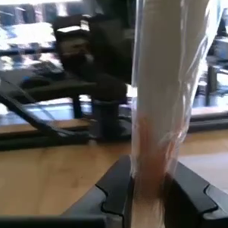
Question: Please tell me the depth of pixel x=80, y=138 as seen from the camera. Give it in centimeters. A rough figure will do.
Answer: 61 cm.

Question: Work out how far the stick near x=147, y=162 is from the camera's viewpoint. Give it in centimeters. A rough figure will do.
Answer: 8 cm.

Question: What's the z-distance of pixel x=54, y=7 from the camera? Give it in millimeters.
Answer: 3144 mm.

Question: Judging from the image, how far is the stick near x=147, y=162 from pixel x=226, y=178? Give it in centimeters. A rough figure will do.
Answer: 35 cm.

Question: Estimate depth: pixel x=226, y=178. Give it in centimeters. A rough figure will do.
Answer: 38 cm.

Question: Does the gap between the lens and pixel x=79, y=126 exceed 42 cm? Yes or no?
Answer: Yes.

